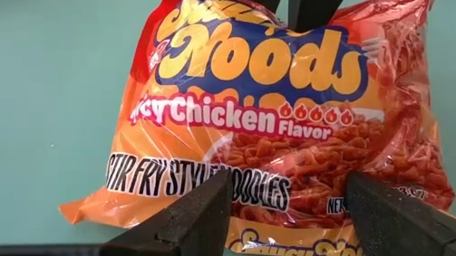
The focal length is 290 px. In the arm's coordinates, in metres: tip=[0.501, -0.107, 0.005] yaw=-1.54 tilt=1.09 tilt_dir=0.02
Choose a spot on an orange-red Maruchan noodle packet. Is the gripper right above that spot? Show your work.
Orange-red Maruchan noodle packet: pixel (279, 122)
Spot straight below the gripper: (290, 184)
Offset right in the image ≈ -0.005 m
Offset up in the image ≈ 0.010 m
Image right, in the arm's axes = (cos(yaw), sin(yaw)) = (cos(-1.54), sin(-1.54)) = (0.031, -1.000)
Image up, in the arm's axes = (-sin(yaw), cos(yaw)) = (1.000, 0.031)
Move = offset right × image right + offset up × image up = -0.005 × (0.031, -1.000) + 0.010 × (1.000, 0.031) = (0.010, 0.005) m
New position = tip + move = (0.501, -0.107) + (0.010, 0.005) = (0.511, -0.102) m
Distance to move = √(0.010² + 0.005²) = 0.011 m
Lined up (within 0.02 m)? 0.011 < 0.02, so yes
